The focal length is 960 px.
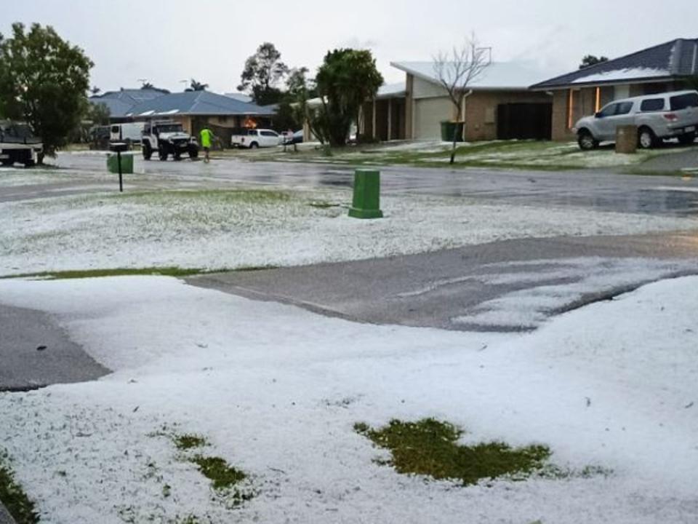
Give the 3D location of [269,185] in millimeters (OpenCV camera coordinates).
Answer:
(-1960, -1890, 23563)

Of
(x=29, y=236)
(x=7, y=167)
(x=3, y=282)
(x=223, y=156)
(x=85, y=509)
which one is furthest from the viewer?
(x=223, y=156)

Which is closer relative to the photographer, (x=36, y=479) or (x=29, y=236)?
(x=36, y=479)

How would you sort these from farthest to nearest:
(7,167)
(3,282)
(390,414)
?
(7,167) > (3,282) > (390,414)

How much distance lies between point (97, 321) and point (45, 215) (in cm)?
987

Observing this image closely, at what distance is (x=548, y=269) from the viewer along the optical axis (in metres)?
9.20

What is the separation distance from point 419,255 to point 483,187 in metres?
11.8

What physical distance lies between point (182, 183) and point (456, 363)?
64.4 feet

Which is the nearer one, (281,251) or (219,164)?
(281,251)

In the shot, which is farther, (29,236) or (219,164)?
(219,164)

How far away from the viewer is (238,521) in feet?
12.3

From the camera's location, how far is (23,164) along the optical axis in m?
37.5

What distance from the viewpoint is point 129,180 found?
25938 mm

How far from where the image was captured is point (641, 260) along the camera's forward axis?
31.0 feet

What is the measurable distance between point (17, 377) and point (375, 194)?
28.3 feet

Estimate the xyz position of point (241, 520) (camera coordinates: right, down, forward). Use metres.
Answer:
(-0.42, 1.02, 3.76)

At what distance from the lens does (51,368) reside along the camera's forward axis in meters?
6.00

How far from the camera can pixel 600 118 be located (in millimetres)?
37062

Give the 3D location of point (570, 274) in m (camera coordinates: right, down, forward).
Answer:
(2.06, 0.11, 8.91)

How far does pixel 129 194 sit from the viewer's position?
63.5ft

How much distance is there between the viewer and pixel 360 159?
42.7 m

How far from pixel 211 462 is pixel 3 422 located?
1.21m

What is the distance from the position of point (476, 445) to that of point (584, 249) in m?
6.18
